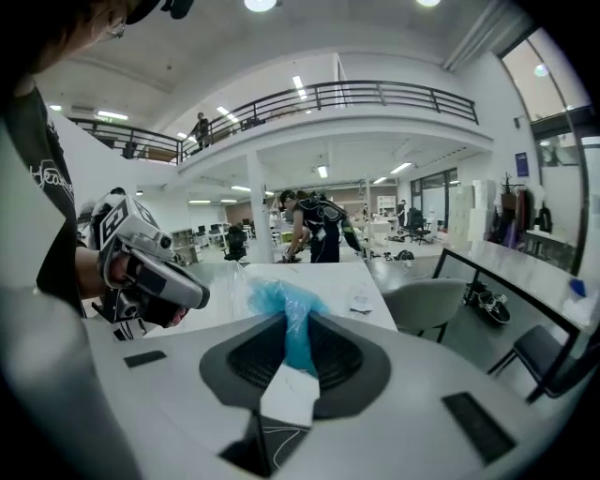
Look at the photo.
Distance of pixel (x=351, y=132) from the lens? Give it in cm.
Answer: 197
Compute the depth of pixel (x=284, y=122) in camera coordinates. Give it in cm.
Answer: 204
Pixel (x=232, y=126) — depth? Give it in cm.
Answer: 253
how far away is pixel (x=351, y=115) from the camera in this shot
Give it in cm.
Answer: 181
Relative to pixel (x=338, y=131), how far back does pixel (x=217, y=157) sit? Give it in cm.
Answer: 56
Check: pixel (x=259, y=120) nearer than 100 centimetres to camera?
Answer: No
